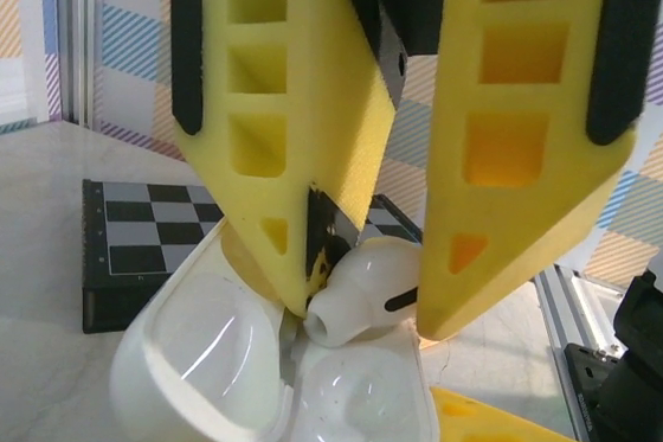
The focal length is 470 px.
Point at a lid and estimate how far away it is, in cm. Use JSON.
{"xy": [218, 378], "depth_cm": 5.6}
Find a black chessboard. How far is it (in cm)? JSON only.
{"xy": [142, 228], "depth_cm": 41.1}
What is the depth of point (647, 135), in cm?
59.8
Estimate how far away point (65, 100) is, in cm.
70.9
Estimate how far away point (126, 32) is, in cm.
68.1
